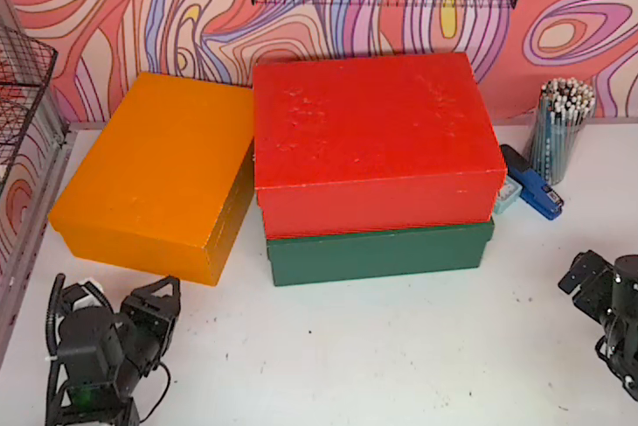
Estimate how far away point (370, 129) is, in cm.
91.9
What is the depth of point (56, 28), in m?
1.097
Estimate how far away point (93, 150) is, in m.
1.046
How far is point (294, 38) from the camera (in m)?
1.126
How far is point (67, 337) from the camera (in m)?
0.675
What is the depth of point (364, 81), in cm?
96.0
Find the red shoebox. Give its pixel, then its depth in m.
(386, 143), 0.891 m
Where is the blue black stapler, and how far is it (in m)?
(531, 185), 1.092 m
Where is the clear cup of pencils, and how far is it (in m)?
(565, 104), 1.007 m
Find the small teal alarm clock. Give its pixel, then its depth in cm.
(510, 191), 109.3 cm
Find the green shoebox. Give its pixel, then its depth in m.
(462, 247), 0.943 m
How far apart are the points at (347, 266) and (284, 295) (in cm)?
11.5
